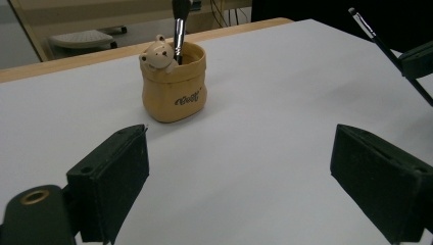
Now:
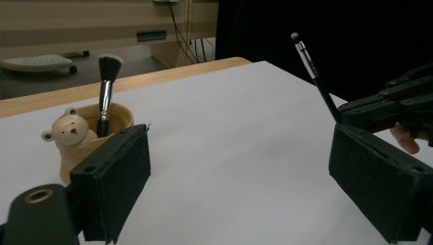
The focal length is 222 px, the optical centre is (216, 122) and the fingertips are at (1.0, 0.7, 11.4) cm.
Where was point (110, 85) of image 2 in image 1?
[183, 24]
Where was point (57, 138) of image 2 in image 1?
[151, 60]
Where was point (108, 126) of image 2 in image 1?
[181, 61]
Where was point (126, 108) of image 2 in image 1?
[197, 45]
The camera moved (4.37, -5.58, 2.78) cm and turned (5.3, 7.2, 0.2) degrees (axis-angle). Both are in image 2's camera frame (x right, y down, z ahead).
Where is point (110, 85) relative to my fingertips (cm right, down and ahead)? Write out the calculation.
In image 1: (183, 24)
Lens distortion: small
Corrected for the turn = (183, 24) rotated by (-5.3, -7.2, -0.2) degrees = (155, 46)
Disparity in x = 155 - 110 = 45 px
Pixels from centre = 155 - 216 = -61 px
Depth = (focal length * move right - pixels from centre * move ahead) / disparity = (222 * 4.37 - (-61) * 2.78) / 45 = (970.14 - (-169.58)) / 45 = 1139.72 / 45 = 25.3 cm
Right of the camera = (x - centre x) * depth / focal length = (110 - 216) * 25.3 / 222 = -12.1 cm
Down from the camera = (y - centre y) * depth / focal length = (85 - 122) * 25.3 / 222 = -4.2 cm
Offset = (right, down, depth) - fingertips = (-12.1, -4.2, 25.3) - (1.0, 0.7, 11.4) = (-13.1, -4.9, 13.9) cm
Between the fingers? no
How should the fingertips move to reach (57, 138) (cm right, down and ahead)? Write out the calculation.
In image 1: (151, 60)
Lens distortion: small
Corrected for the turn = (151, 60) rotated by (-5.3, -7.2, -0.2) degrees = (121, 80)
Disparity in x = 121 - 57 = 64 px
Pixels from centre = 121 - 216 = -95 px
Depth = (focal length * move right - pixels from centre * move ahead) / disparity = (222 * 4.37 - (-95) * 2.78) / 64 = (970.14 - (-264.1)) / 64 = 1234.24 / 64 = 19.3 cm
Right of the camera ≈ -14.0 cm
Down from the camera ≈ 1.4 cm
Offset = (right, down, depth) - fingertips = (-14.0, 1.4, 19.3) - (1.0, 0.7, 11.4) = (-15.0, 0.7, 7.9) cm
Between the fingers? no
